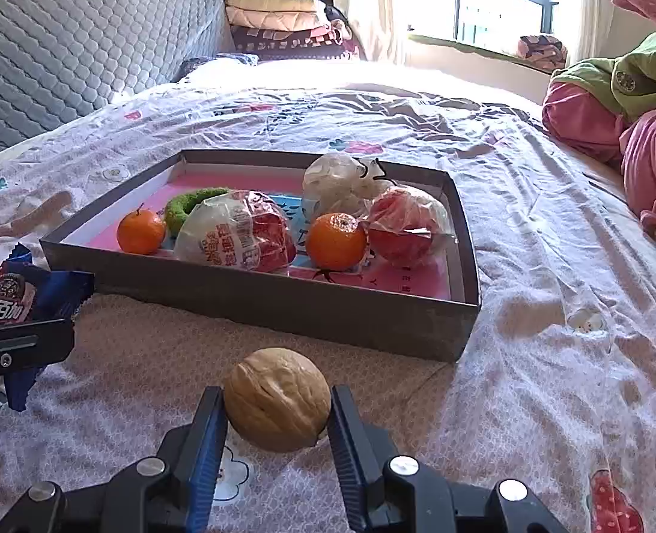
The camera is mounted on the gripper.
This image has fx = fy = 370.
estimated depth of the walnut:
3.8 in
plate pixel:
not found
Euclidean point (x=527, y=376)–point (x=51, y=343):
9.5 in
